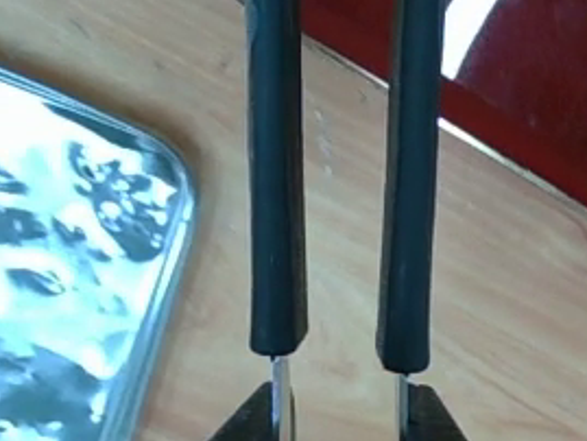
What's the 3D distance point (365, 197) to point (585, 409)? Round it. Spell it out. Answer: eleven centimetres
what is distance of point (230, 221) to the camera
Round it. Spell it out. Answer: twenty-nine centimetres
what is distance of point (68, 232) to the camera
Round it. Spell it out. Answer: twenty-nine centimetres
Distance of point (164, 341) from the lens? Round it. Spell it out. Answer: thirty-one centimetres
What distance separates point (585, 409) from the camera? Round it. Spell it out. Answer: thirty-one centimetres
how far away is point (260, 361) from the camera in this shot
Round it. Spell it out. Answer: thirty-one centimetres
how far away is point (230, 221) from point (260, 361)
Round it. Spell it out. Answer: five centimetres
